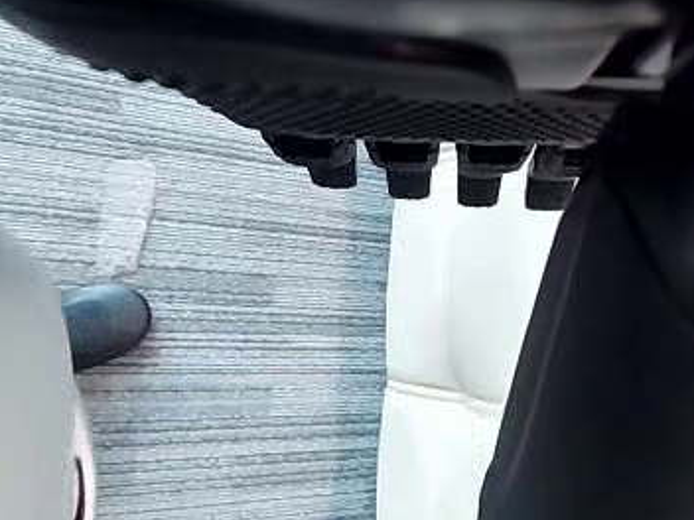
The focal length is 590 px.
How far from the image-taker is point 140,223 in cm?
62.7

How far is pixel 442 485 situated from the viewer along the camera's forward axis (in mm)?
399

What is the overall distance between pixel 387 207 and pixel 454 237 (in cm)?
26.8

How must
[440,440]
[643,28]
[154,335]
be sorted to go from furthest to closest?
[154,335], [440,440], [643,28]

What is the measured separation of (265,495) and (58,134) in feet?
1.316

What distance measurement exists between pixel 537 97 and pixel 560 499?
4.1 centimetres

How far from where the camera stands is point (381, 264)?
659mm

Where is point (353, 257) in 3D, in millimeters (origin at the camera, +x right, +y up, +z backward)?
(9, 3, -656)

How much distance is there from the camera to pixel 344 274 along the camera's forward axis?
652 mm

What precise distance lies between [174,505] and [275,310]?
0.204 meters

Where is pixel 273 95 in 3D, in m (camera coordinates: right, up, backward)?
(-0.009, 0.020, -0.073)

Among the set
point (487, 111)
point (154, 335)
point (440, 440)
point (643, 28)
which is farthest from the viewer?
point (154, 335)

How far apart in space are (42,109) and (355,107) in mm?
623

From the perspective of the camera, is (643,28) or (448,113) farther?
(448,113)

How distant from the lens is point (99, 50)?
6.7cm

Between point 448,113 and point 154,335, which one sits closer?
point 448,113

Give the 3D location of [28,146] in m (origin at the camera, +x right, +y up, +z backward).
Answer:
(-0.288, 0.105, -0.612)

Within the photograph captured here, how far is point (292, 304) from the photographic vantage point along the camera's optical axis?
2.105 feet

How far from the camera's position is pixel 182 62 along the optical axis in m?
0.066

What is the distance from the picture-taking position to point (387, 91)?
0.065 metres

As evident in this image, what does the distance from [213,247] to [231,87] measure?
578mm

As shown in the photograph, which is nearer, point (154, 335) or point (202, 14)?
point (202, 14)

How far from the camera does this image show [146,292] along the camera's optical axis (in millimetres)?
623
